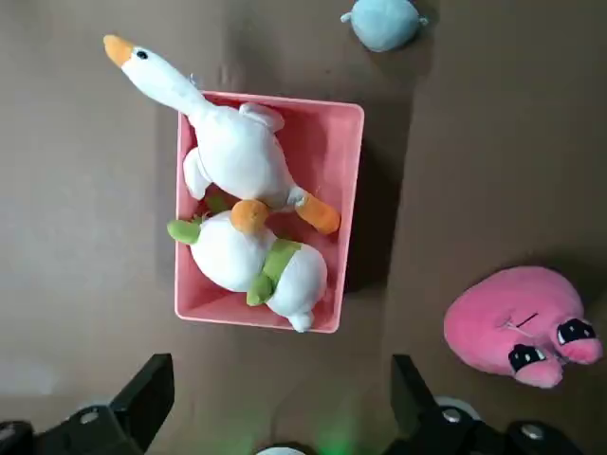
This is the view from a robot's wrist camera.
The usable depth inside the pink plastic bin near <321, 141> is 3.7 inches.
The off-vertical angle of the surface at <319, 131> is 88°.
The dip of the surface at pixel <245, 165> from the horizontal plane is 26°.
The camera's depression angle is 78°.
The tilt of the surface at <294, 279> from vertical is 66°.
